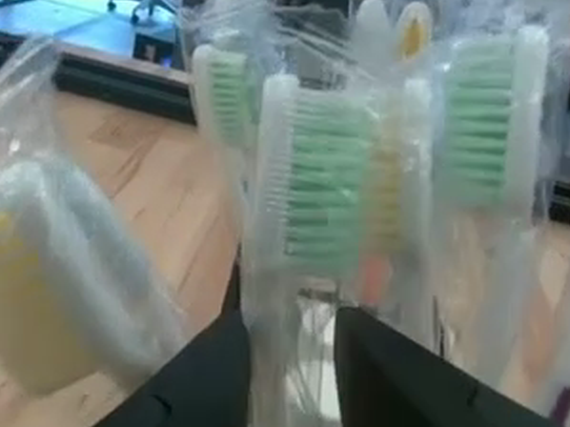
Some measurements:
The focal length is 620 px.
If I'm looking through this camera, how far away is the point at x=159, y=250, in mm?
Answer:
404 millimetres
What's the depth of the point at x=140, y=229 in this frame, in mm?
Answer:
421 millimetres
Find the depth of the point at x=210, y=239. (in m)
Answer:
0.43 metres
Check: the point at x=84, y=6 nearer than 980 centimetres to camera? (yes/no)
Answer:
yes
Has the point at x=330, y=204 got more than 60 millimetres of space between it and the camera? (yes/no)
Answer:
yes
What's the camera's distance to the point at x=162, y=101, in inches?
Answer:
25 inches
